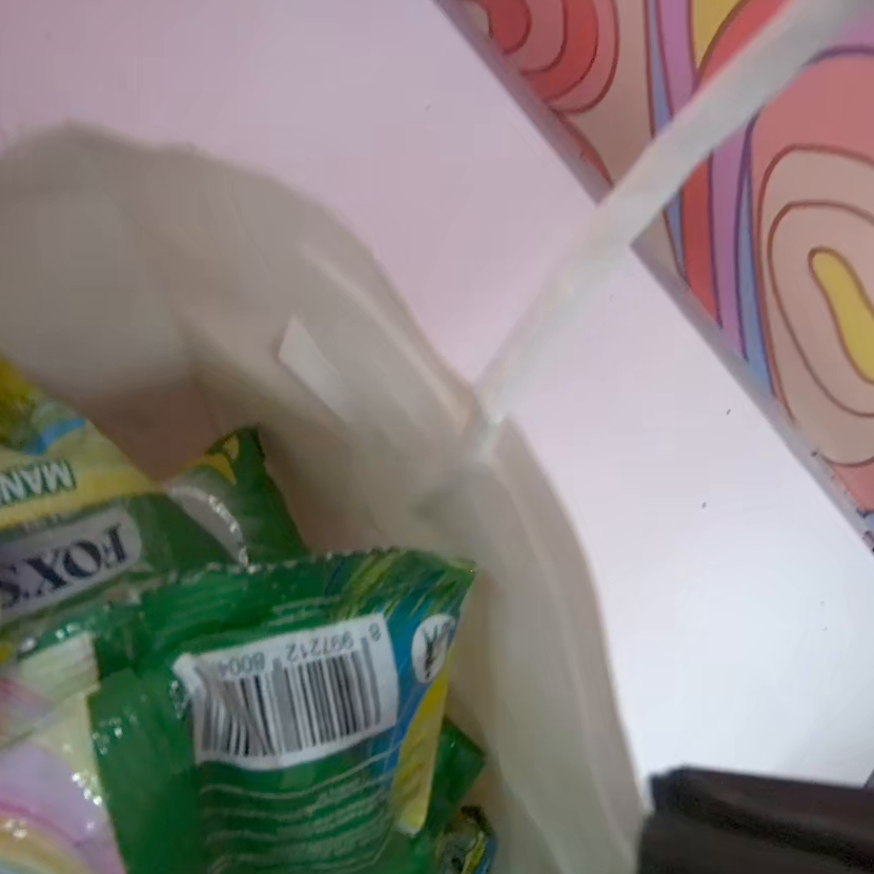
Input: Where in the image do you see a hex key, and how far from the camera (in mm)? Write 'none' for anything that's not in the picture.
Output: none
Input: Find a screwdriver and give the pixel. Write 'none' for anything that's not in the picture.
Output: none
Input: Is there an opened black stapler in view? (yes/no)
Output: No.
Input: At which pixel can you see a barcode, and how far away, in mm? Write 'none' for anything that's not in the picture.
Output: 293,754, 115 mm
